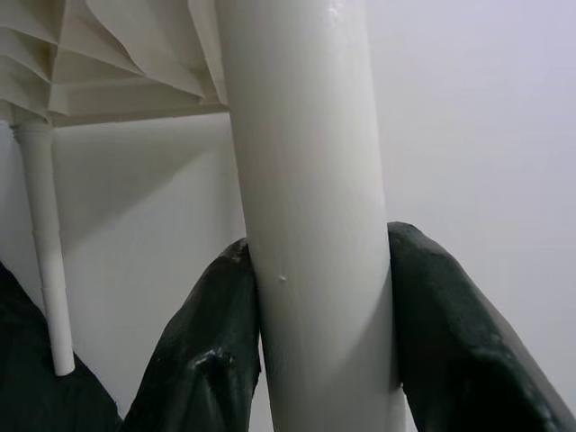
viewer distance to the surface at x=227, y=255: 8cm
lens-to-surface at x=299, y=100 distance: 7cm
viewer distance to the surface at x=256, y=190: 8cm
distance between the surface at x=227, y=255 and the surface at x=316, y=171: 3cm
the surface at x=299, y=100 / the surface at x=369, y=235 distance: 3cm
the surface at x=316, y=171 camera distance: 7cm
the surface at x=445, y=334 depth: 6cm
